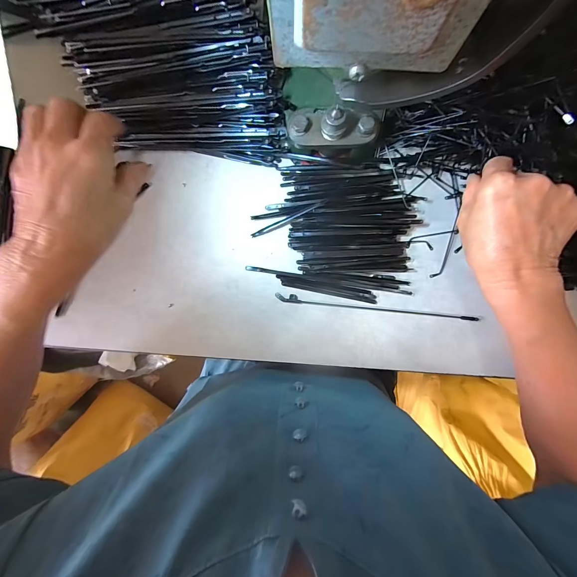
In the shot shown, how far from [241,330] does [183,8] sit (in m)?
0.311

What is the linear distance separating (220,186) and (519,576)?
1.204 feet

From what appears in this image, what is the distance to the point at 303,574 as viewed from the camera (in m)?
0.133

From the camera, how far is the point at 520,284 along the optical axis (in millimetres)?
210

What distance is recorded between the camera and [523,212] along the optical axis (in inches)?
7.87

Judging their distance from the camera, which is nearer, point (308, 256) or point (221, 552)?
point (221, 552)

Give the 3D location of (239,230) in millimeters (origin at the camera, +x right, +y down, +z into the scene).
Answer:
(-53, -62, 298)

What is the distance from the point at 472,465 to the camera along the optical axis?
0.678 meters

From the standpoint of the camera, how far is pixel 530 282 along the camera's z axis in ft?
0.684

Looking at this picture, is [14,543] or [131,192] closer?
[14,543]

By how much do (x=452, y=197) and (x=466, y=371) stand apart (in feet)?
0.598

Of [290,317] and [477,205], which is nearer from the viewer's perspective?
[477,205]

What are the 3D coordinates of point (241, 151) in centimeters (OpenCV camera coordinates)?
(-4.9, -14.4, 29.3)

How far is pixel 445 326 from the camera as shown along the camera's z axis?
0.289m

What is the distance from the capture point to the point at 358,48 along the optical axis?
13.1cm

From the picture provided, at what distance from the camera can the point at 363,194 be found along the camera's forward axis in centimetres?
28.5

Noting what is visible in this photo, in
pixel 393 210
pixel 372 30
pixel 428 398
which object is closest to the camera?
pixel 372 30

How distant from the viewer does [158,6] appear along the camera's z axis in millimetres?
260

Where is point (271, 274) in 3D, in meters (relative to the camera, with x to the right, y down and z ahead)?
(-0.018, -0.015, 0.297)

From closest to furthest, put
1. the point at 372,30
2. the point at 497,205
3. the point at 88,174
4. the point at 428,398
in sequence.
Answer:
the point at 372,30 → the point at 88,174 → the point at 497,205 → the point at 428,398

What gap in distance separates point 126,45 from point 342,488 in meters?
0.414

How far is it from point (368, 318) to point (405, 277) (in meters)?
0.057

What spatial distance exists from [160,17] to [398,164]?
26.7cm
